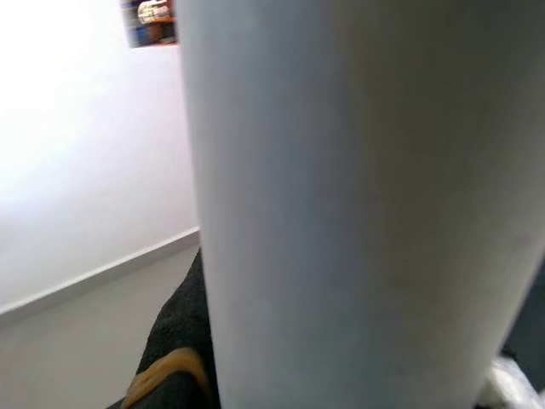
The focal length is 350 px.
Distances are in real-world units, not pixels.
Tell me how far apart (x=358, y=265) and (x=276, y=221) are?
0.015 meters

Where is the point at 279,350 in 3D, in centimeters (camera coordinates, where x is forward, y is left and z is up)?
(6.4, -0.1, -2.8)

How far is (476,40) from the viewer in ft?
0.152

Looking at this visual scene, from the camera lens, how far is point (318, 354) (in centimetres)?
6.2

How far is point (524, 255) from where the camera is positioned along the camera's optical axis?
5.9cm

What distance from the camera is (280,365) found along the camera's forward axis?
0.065 m

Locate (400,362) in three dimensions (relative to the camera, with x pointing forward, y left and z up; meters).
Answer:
(0.061, -0.023, -0.029)

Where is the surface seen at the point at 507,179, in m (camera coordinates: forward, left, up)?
(0.053, -0.036, 0.003)

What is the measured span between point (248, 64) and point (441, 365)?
0.203 ft

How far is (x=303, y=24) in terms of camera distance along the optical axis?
47mm

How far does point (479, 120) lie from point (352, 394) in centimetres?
5.2

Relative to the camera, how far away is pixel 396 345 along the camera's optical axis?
60 millimetres

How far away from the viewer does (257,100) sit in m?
0.052

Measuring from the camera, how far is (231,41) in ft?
0.171

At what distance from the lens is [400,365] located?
62 millimetres
